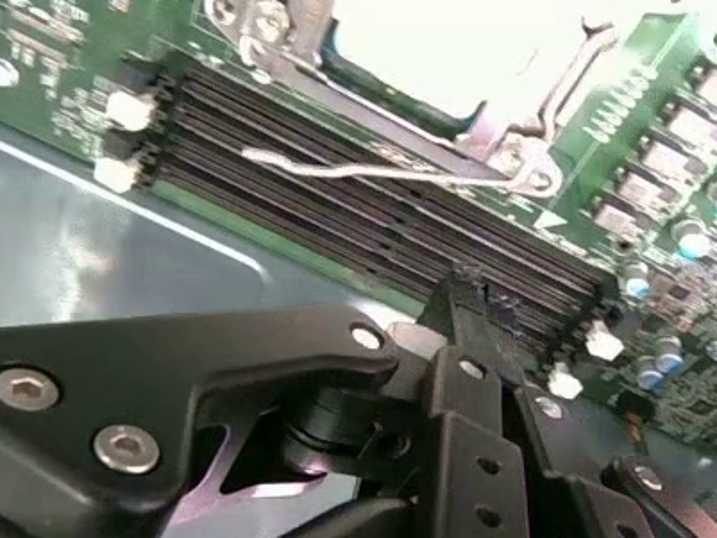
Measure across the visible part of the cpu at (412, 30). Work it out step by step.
Real size ≈ 4.9 cm
Edge pixels: (335, 30), (542, 30)
Size in pixels = 542 - 335 = 207 px
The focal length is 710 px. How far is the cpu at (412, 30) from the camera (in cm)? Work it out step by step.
Distance from the camera = focal length × real size / size in pixels = 710 × 4.9 / 207 = 16.8 cm
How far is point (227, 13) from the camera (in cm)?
17.8
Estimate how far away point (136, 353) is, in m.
0.085
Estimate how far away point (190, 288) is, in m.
0.203
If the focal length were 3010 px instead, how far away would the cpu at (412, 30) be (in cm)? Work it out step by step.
Distance from the camera = focal length × real size / size in pixels = 3010 × 4.9 / 207 = 71.3 cm
